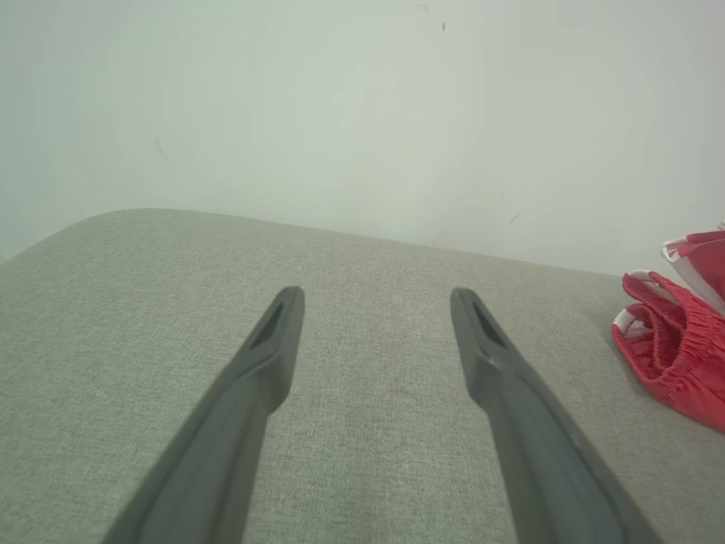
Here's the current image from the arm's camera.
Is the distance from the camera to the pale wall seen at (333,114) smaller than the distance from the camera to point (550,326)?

no

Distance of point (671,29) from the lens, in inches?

Close to 19.0 inches.

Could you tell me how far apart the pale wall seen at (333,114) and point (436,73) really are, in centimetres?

It comes to 15.9 centimetres.

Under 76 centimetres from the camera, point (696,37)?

yes

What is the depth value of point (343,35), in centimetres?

Depth: 51.1 centimetres.

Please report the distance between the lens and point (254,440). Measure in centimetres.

Estimated at 7.1 centimetres.

